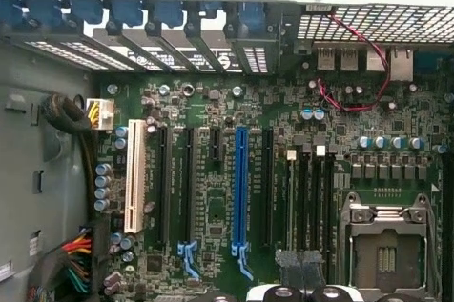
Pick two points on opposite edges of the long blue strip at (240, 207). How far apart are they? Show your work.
Physical size: about 11.0 cm
Opposite edges: (238, 127), (242, 273)
Size in pixels = sqrt((242 - 238)^2 + (273 - 127)^2) = 146 px
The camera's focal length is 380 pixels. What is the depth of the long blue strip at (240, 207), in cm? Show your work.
Depth = focal length * physical size / size in pixels = 380 * 11.0 / 146 = 28.6 cm
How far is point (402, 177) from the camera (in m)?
0.299
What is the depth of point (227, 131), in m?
0.300
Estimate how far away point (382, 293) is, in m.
0.290
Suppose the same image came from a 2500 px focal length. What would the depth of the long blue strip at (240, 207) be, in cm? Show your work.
Depth = focal length * physical size / size in pixels = 2500 * 11.0 / 146 = 188.4 cm
